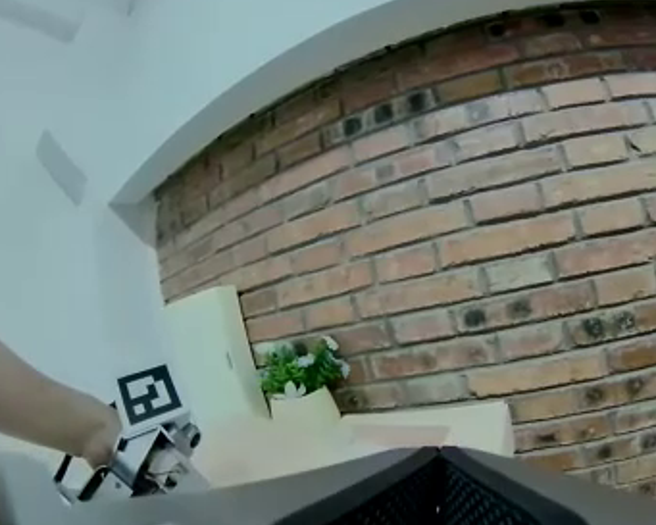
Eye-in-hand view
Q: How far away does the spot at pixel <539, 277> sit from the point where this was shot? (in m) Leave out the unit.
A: 0.372
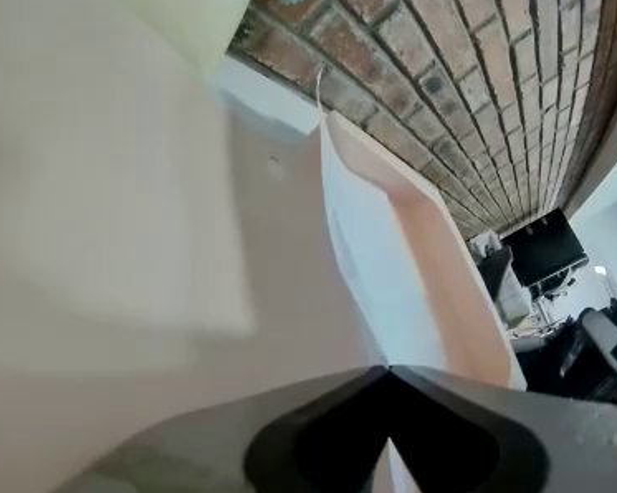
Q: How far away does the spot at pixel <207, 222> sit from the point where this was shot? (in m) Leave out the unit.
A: 0.148
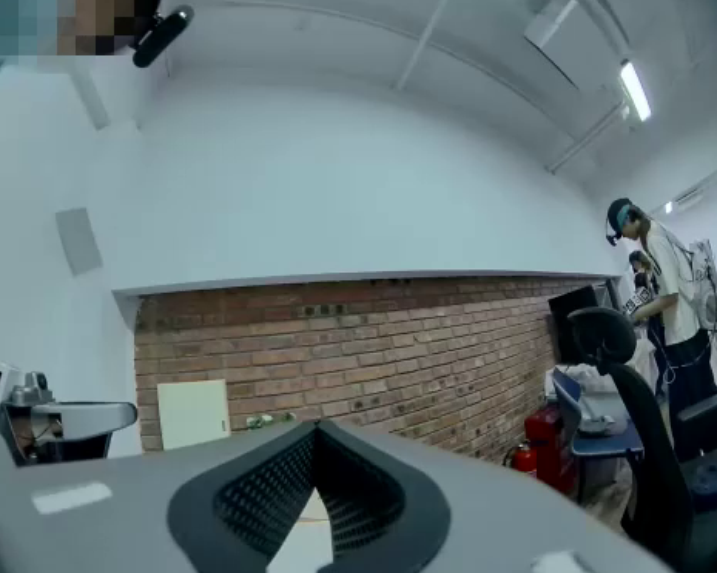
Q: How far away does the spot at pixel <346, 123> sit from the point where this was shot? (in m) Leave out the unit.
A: 1.275
